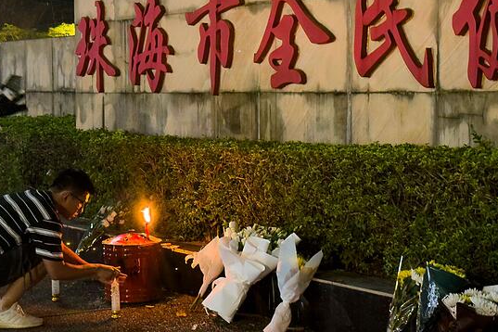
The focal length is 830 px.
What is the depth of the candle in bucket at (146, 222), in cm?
638.3
